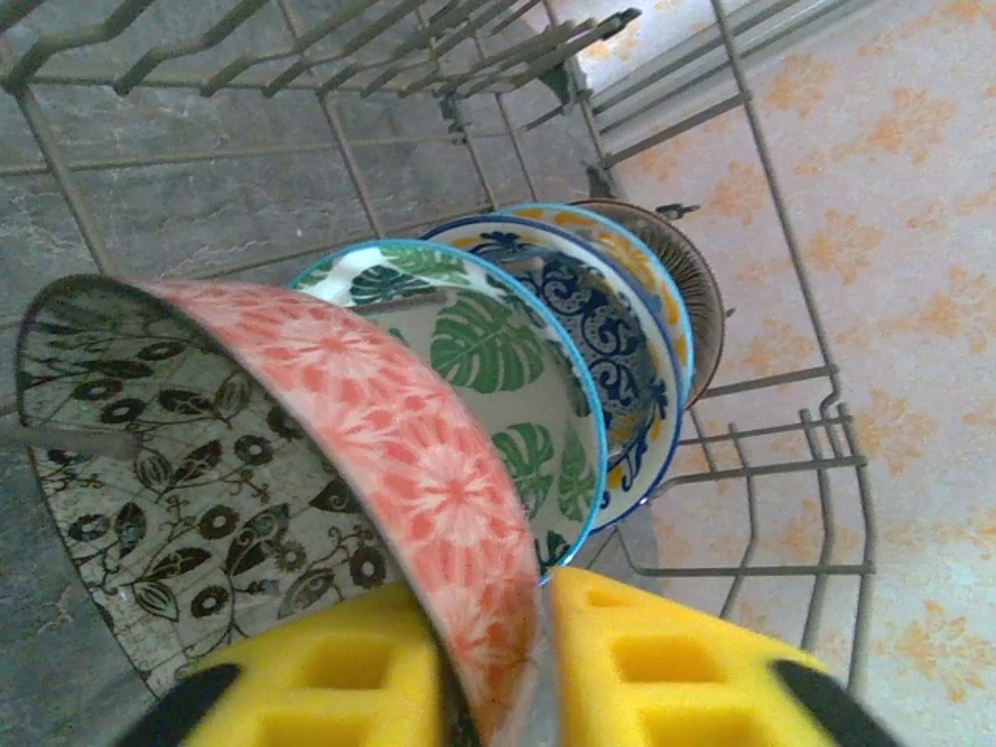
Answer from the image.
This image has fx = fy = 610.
(1) What about the bowl at pixel x=461, y=312, within 300mm of the jaw tips? (yes/no)
Solution: yes
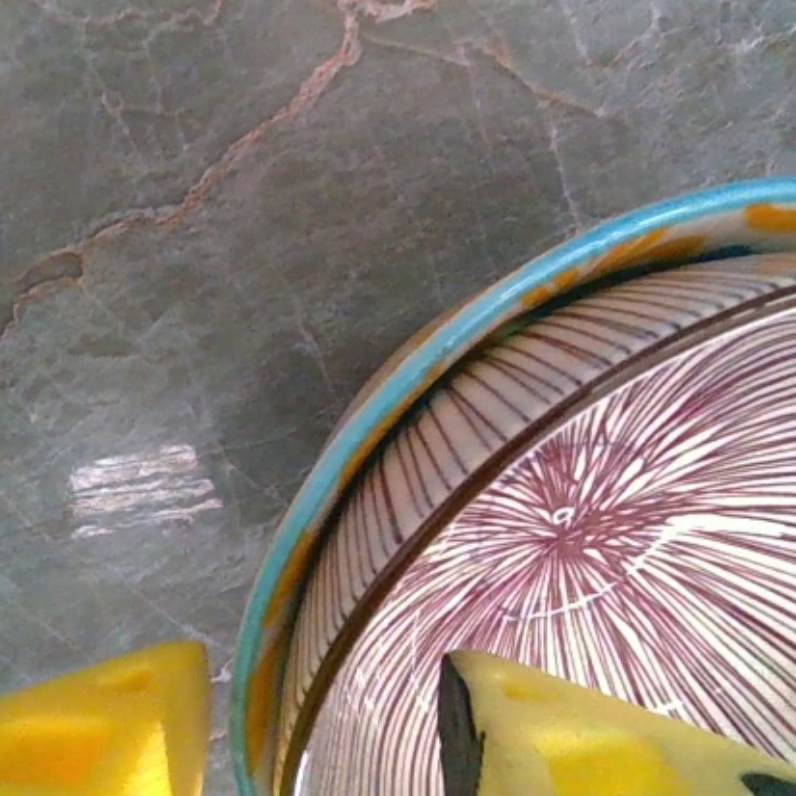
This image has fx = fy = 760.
(2) What about the pink fine-striped ceramic bowl at pixel x=662, y=498, within 100mm of the jaw tips? (yes/no)
Solution: yes
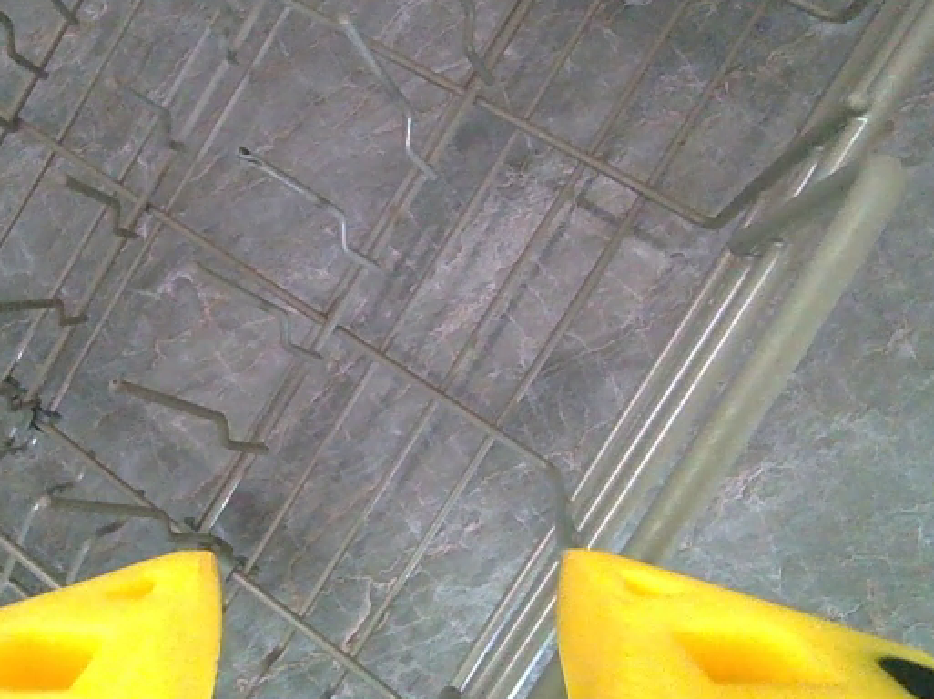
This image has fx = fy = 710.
(3) What about the dish rack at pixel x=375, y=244, within 100mm of the jaw tips? (yes/no)
Solution: no
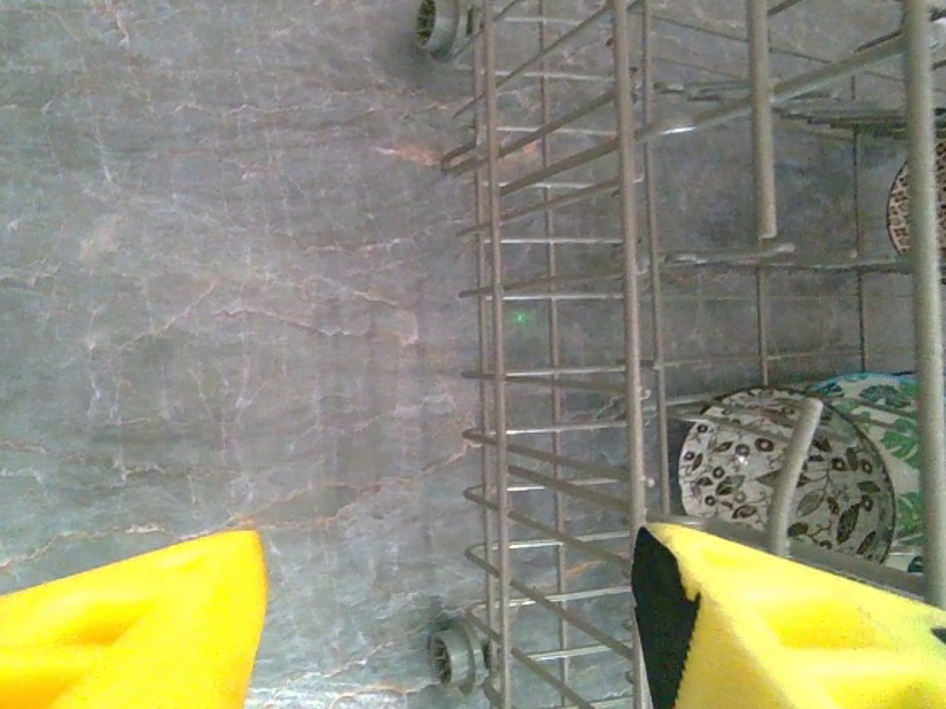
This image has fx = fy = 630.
(4) What about the leaf-patterned bowl at pixel x=734, y=447, within 700mm of the jaw tips? (yes/no)
Solution: yes
